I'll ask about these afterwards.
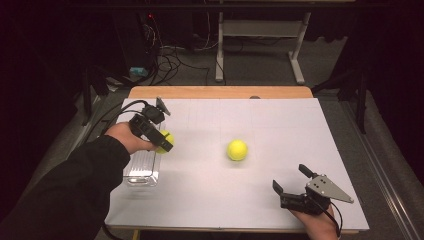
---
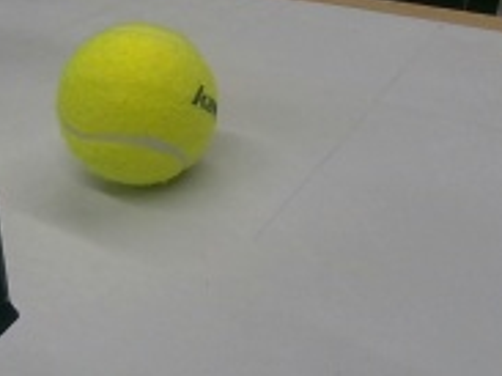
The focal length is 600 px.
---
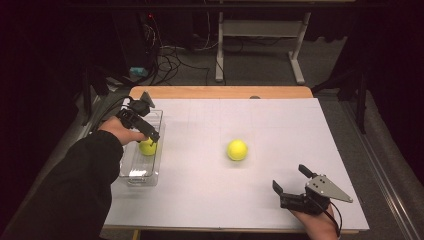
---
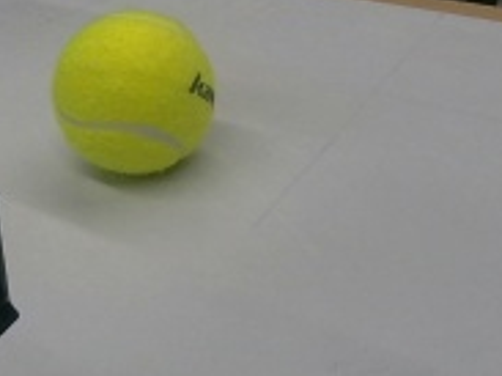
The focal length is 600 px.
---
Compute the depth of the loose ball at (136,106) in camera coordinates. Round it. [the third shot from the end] 22 centimetres
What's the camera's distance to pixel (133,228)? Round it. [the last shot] 22 centimetres
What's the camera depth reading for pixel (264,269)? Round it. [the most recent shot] 21 centimetres
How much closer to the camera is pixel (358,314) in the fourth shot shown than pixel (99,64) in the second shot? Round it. 3 centimetres
